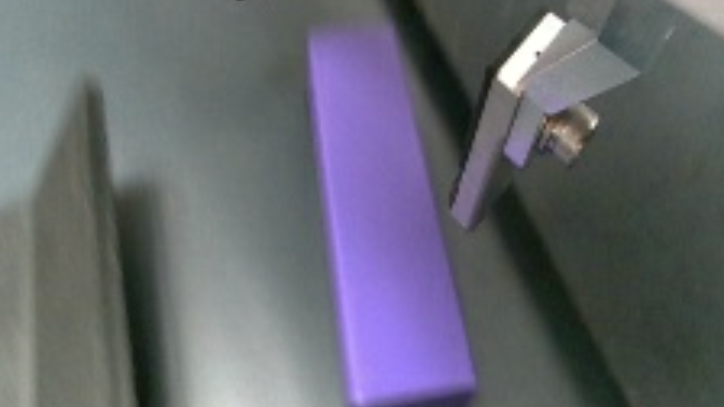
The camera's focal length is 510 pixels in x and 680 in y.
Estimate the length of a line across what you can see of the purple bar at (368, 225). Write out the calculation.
Actual span ~ 3.3 cm
Edges: (326, 231), (438, 217)
Apparent span = sqrt((438 - 326)**2 + (231 - 217)**2) = 113 px
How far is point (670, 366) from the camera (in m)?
0.13
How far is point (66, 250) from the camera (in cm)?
13.2
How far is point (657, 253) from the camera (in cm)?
13.5
